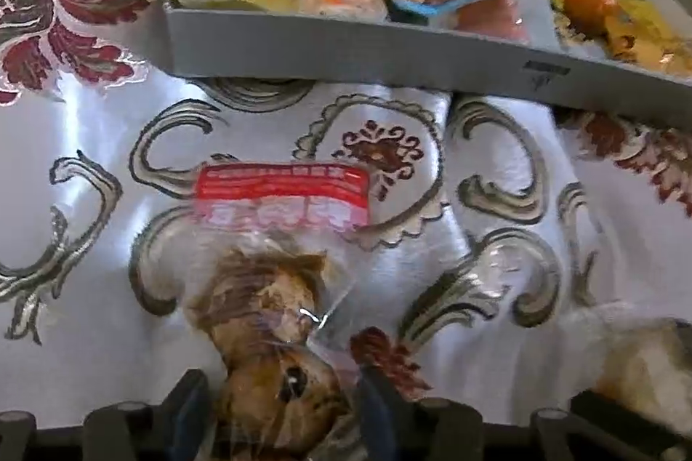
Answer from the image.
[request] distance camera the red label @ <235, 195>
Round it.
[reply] About 7 in.
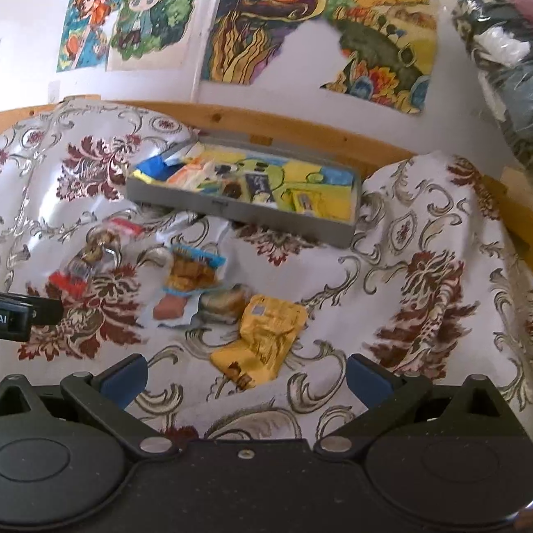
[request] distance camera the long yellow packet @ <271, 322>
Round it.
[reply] About 11 in.
